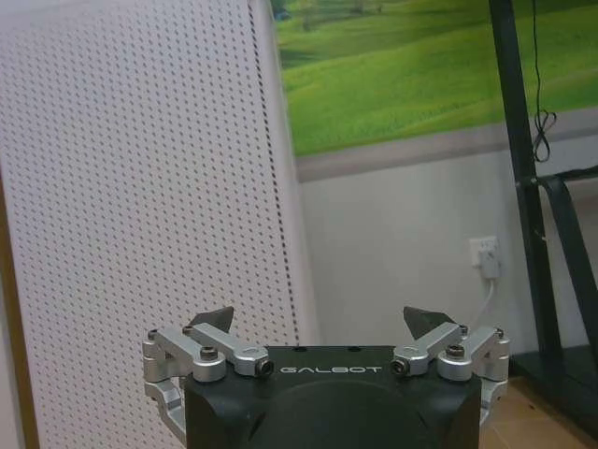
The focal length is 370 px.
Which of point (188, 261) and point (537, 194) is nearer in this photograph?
point (188, 261)

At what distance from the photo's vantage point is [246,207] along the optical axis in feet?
2.147

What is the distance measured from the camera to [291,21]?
116.1 centimetres

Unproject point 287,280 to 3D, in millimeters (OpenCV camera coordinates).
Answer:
(-24, 88, 654)

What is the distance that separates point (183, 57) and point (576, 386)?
3.634 ft

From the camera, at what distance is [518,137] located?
98.0 centimetres

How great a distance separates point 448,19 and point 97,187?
1096 mm

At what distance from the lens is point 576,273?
2.717 feet

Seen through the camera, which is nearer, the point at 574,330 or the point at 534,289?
the point at 534,289

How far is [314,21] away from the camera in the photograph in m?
1.155

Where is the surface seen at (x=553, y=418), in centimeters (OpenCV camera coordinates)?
(61.5, 45.7, 89.0)

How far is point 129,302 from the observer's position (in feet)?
2.212

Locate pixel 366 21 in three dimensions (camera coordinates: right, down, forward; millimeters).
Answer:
(206, -653, 1141)

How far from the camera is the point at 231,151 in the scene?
65.5cm

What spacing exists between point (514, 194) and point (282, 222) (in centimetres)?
82.5

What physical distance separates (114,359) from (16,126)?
0.474 metres

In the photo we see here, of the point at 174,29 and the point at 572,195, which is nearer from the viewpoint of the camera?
the point at 174,29

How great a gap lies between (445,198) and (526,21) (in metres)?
0.579

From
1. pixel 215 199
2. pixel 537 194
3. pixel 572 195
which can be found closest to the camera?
pixel 215 199

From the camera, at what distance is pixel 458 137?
3.684 feet

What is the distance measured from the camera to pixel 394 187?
1.144 m

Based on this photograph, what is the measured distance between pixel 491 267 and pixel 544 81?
578 mm

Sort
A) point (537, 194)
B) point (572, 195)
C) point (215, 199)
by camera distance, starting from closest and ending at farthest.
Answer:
point (215, 199), point (537, 194), point (572, 195)
